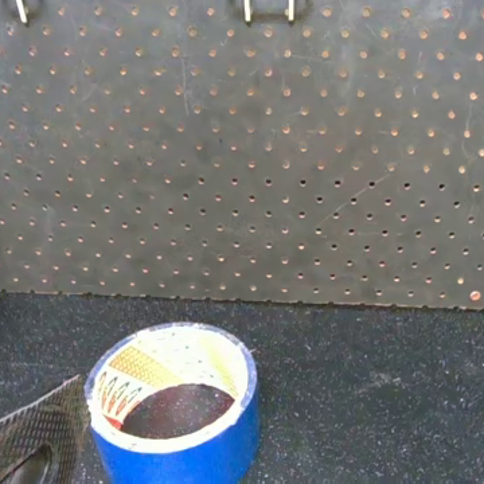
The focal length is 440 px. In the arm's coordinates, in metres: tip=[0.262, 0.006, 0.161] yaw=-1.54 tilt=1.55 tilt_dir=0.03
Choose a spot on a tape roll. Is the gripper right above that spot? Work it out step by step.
Tape roll: at (174, 402)
Spot straight below the gripper: below the picture
Error right in the picture ≈ -0.073 m
Error up in the picture ≈ 0.118 m
Picture right, in the arm's axes = (cos(yaw), sin(yaw)) = (cos(-1.54), sin(-1.54)) = (0.031, -1.000)
Picture up, in the arm's axes = (-sin(yaw), cos(yaw)) = (1.000, 0.031)
Move = error right · picture right + error up · picture up = -0.073 · (0.031, -1.000) + 0.118 · (1.000, 0.031) = (0.116, 0.077) m
New position = tip + move = (0.262, 0.006) + (0.116, 0.077) = (0.378, 0.083) m
Length of the move = √(0.116² + 0.077²) = 0.139 m
Lined up (within 0.02 m)? 0.139 ≥ 0.02, so no
